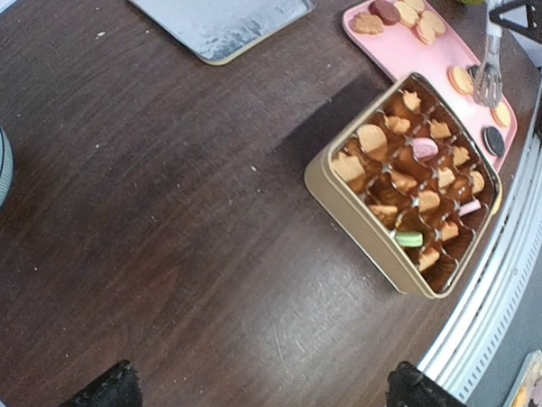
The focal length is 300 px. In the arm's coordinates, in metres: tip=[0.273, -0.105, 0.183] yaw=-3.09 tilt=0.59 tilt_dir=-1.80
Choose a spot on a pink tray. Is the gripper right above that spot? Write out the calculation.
Pink tray: at (396, 50)
Spot straight below the gripper: (228, 311)
Offset right in the image ≈ 0.214 m
Offset up in the image ≈ 0.323 m
Image right, in the arm's axes = (cos(yaw), sin(yaw)) = (cos(-3.09), sin(-3.09)) = (-0.999, -0.052)
Image up, in the arm's axes = (-sin(yaw), cos(yaw)) = (0.052, -0.999)
Move = offset right · image right + offset up · image up = 0.214 · (-0.999, -0.052) + 0.323 · (0.052, -0.999) = (-0.197, -0.334) m
Target = tip + move = (0.273, -0.105) + (-0.197, -0.334) = (0.076, -0.439) m
Distance to move = √((-0.197)² + (-0.334)²) = 0.388 m
Lined up (within 0.02 m)? 0.388 ≥ 0.02, so no
